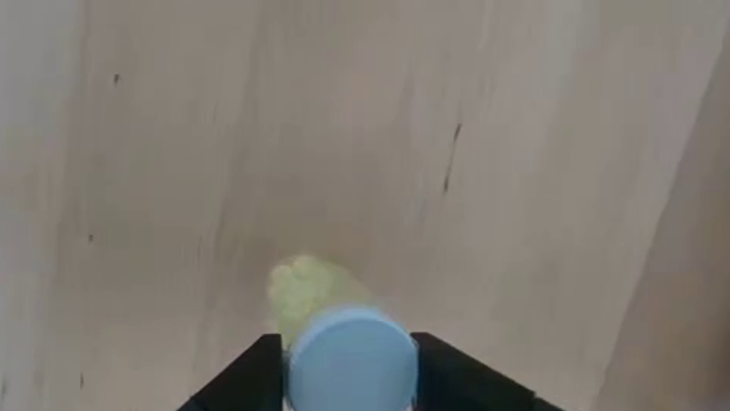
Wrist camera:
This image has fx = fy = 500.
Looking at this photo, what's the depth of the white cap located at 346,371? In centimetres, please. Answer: 9.2
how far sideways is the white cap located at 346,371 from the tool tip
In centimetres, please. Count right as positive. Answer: -0.2
